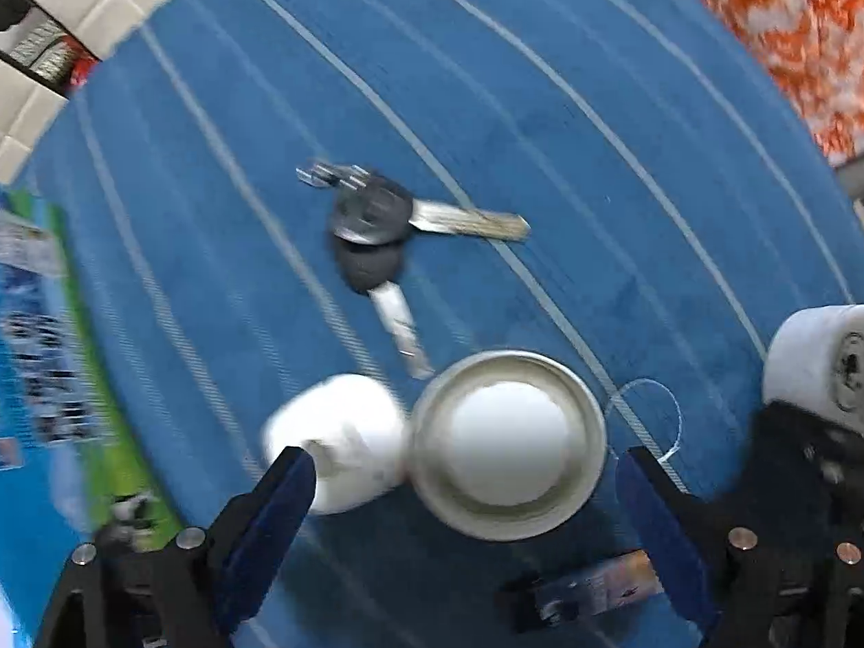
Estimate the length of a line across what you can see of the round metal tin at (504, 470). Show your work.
Physical size ~ 7.0 cm
Endpoints: (502, 542), (510, 349)
Size in the image = sqrt((510 - 502)**2 + (542 - 349)**2) = 193 px
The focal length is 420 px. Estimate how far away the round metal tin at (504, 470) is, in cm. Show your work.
Distance from the camera = focal length * physical size / size in the image = 420 * 7.0 / 193 = 15.2 cm
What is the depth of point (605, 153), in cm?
16.3
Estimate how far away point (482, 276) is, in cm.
16.5
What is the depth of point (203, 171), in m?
0.171
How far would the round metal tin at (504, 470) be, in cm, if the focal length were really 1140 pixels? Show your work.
Distance from the camera = focal length * physical size / size in the image = 1140 * 7.0 / 193 = 41.3 cm
